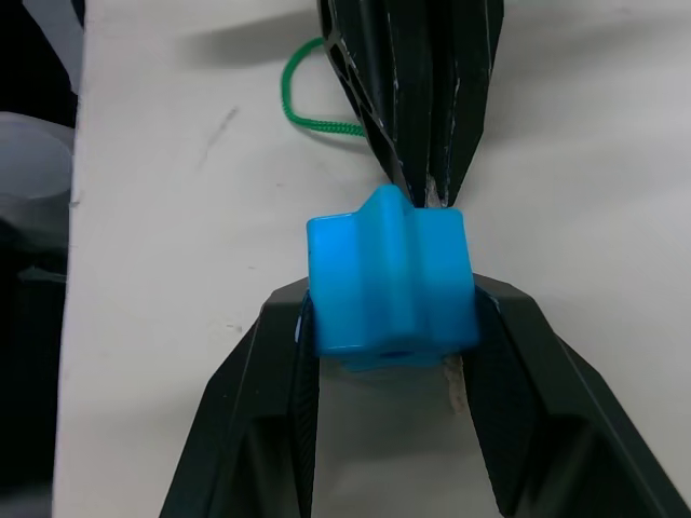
### Quick check: the blue block wider than 2 centimetres?
yep

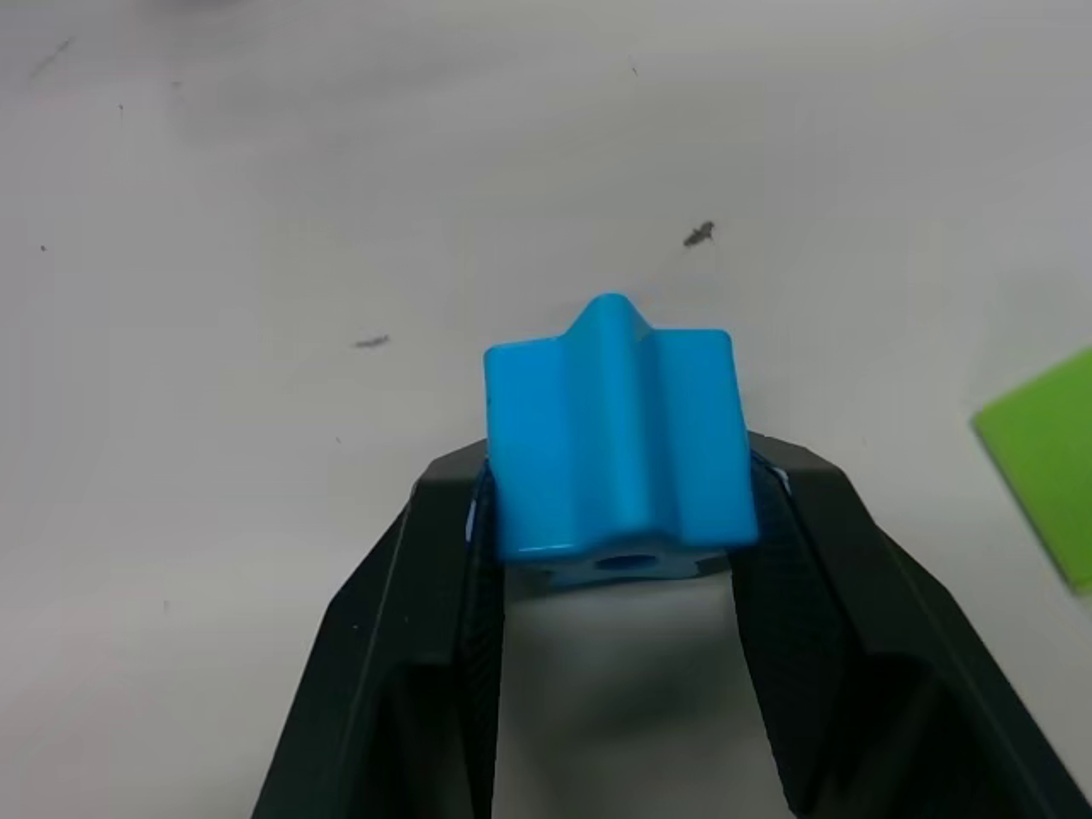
### Quick check: the blue star-shaped block wider than 7 centimetres?
nope

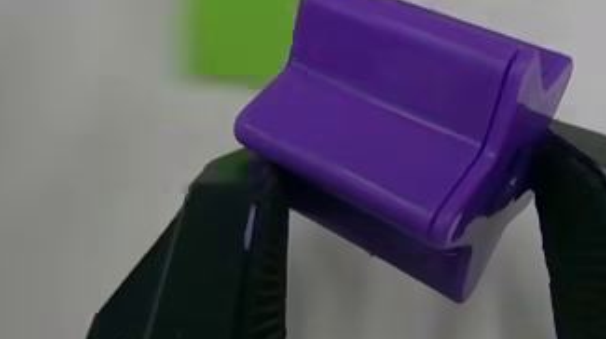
### Quick check: the purple star-shaped block wider than 5 centimetres?
nope

